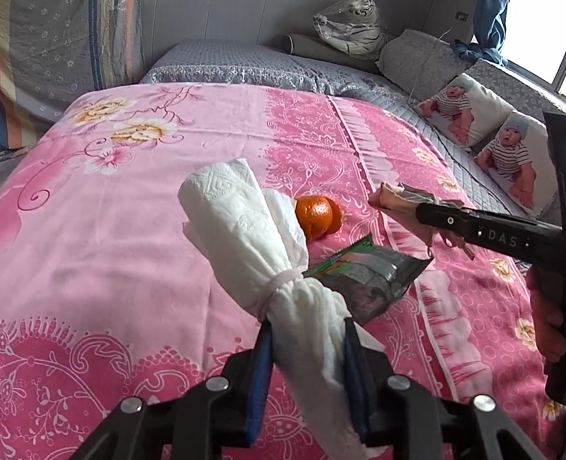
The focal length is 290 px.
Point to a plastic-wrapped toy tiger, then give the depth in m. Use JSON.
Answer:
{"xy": [355, 23], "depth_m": 1.641}

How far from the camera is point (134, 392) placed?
0.14 m

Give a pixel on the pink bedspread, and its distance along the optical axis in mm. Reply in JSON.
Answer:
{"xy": [96, 245], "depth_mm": 211}

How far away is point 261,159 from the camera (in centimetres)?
33.7

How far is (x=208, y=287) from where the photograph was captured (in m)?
0.20

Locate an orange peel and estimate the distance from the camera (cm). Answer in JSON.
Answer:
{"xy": [317, 217], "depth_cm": 25.0}

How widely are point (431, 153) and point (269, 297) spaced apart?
495mm

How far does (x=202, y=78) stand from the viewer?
3.710ft

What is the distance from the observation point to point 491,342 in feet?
0.64

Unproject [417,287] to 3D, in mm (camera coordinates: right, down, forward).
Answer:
(120, 50, 233)

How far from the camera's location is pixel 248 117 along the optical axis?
42.1 cm

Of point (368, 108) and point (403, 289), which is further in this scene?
point (368, 108)

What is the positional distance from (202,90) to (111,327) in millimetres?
452

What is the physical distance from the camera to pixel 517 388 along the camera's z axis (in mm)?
159

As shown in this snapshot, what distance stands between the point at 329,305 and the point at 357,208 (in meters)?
0.22

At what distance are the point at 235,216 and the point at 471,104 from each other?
1.38 metres

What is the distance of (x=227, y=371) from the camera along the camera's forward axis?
85 mm

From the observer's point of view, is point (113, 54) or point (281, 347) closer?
point (281, 347)

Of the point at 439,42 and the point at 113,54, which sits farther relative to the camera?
the point at 439,42

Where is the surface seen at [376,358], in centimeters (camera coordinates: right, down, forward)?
(3.2, 4.4, 8.7)
